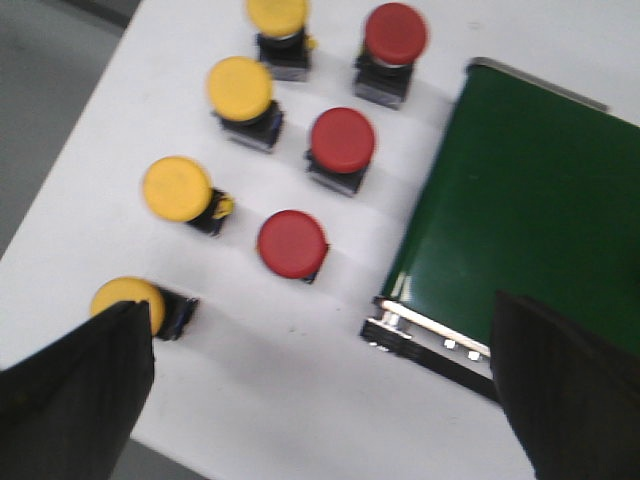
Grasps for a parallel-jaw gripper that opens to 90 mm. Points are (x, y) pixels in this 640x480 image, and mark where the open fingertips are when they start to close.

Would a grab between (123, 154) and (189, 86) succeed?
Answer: No

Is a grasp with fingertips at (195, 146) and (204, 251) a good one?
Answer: Yes

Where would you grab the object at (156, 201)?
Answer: [[158, 237], [221, 161]]

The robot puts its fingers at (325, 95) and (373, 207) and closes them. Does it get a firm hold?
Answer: Yes

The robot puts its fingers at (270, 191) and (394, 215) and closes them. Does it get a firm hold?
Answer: No

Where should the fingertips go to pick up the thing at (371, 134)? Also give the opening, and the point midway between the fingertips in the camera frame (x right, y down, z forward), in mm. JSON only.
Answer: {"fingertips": [[293, 147], [389, 161]], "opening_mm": 60, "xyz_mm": [12, -39, 302]}

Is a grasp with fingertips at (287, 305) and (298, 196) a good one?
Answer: Yes

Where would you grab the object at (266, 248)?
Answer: [[249, 273], [338, 227]]

